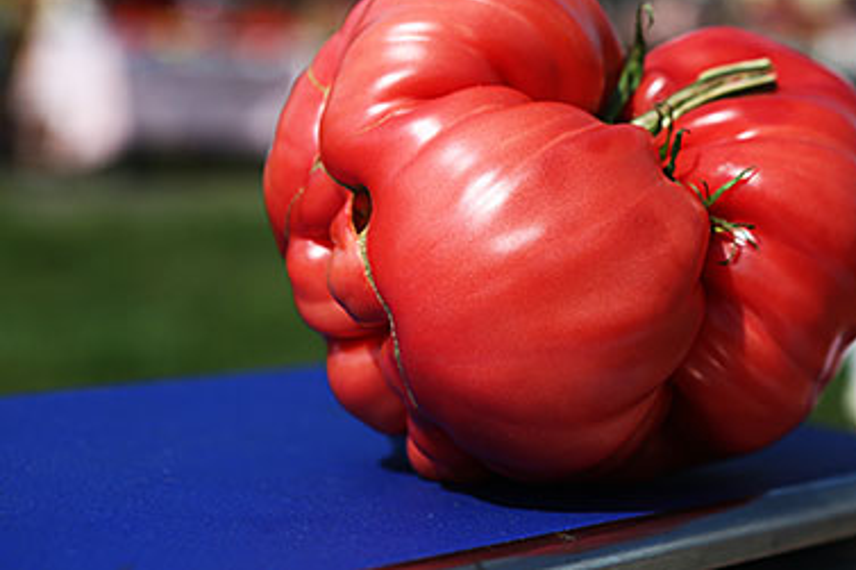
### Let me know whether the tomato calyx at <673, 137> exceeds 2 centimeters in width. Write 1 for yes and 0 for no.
1

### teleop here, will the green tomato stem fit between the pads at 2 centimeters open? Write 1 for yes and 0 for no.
1

